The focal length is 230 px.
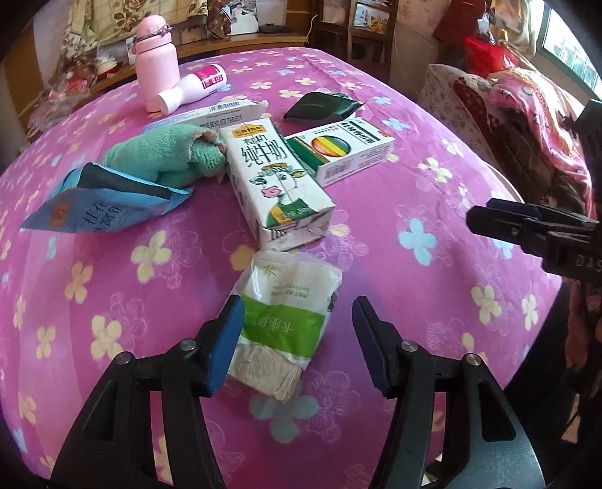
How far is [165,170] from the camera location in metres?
0.151

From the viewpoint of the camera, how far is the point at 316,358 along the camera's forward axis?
12.2 centimetres

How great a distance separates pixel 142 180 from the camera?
10.9cm

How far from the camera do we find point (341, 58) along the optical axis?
102.9 centimetres

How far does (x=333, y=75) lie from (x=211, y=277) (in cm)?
45.5

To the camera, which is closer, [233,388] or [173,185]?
[233,388]

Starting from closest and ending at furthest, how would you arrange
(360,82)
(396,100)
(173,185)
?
(173,185)
(396,100)
(360,82)

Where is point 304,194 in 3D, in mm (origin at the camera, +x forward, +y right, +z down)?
(136, 4, -31)

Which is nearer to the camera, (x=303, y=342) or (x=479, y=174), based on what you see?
(x=303, y=342)

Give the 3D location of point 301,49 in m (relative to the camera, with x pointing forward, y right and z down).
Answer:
(0.530, 0.011, -0.615)

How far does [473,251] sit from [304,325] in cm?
17.3

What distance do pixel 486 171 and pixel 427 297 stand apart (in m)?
0.263

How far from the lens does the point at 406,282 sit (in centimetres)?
15.0

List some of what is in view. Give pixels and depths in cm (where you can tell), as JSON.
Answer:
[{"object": "milk carton", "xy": [278, 184], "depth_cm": 13.8}, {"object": "pink flowered tablecloth", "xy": [432, 196], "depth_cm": 20.1}, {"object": "pink bottle", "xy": [156, 56]}, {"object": "rainbow medicine box", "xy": [338, 149], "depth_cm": 18.0}, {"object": "blue snack bag", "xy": [94, 207]}, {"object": "long white box", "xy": [211, 112], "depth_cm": 17.8}]

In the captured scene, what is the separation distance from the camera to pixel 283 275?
125mm

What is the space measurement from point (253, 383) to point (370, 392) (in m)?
0.068

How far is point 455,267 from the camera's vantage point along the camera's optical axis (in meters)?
0.160

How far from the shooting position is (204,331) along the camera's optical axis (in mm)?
84
